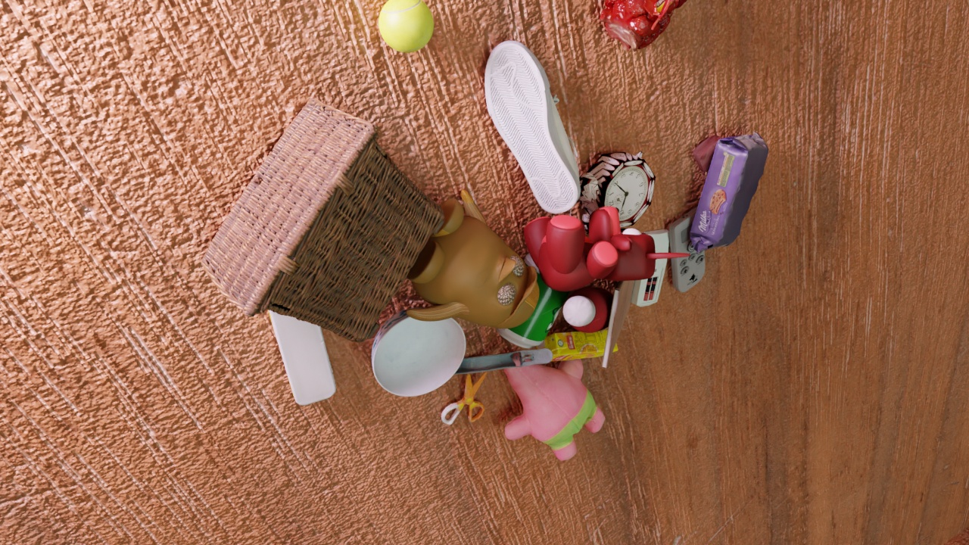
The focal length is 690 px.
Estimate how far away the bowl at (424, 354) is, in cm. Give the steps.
Edges: (370, 353), (465, 353)
True size parallel to the image plane ≈ 14.2 cm
Size in the image = 465 - 370 = 95 px
Depth = focal length × true size / size in the image = 690 × 14.2 / 95 = 103.1 cm
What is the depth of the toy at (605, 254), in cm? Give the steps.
Edges: (543, 279), (688, 253)
True size parallel to the image plane ≈ 21.0 cm
Size in the image = √((688 - 543)² + (279 - 253)²) = 147 px
Depth = focal length × true size / size in the image = 690 × 21.0 / 147 = 98.6 cm
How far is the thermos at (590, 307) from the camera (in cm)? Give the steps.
Edges: (562, 309), (609, 309)
True size parallel to the image plane ≈ 7.4 cm
Size in the image = 609 - 562 = 47 px
Depth = focal length × true size / size in the image = 690 × 7.4 / 47 = 108.6 cm
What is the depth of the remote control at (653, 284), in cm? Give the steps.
Edges: (659, 229), (645, 306)
True size parallel to the image plane ≈ 13.7 cm
Size in the image = √((659 - 645)² + (306 - 229)²) = 78 px
Depth = focal length × true size / size in the image = 690 × 13.7 / 78 = 121.2 cm
